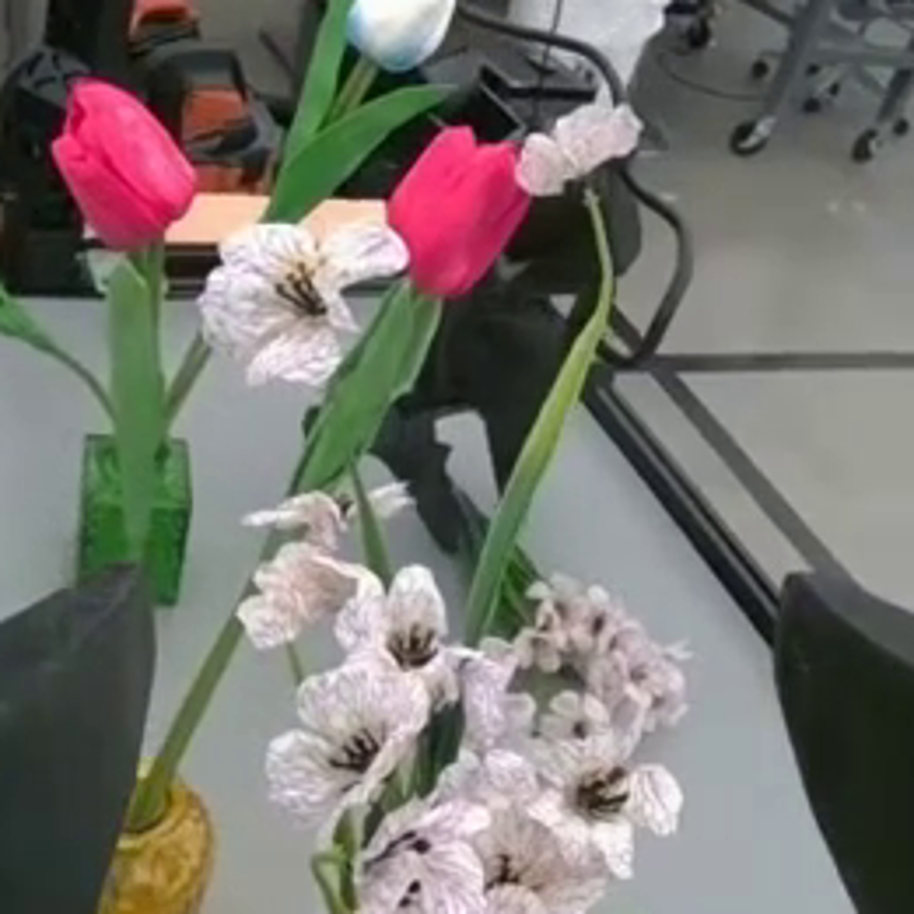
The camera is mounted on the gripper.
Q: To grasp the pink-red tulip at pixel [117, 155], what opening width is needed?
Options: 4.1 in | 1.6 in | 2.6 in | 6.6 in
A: 1.6 in
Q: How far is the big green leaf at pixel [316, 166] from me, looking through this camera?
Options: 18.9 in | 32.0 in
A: 18.9 in
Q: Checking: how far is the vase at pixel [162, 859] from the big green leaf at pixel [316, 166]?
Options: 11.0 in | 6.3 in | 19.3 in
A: 11.0 in
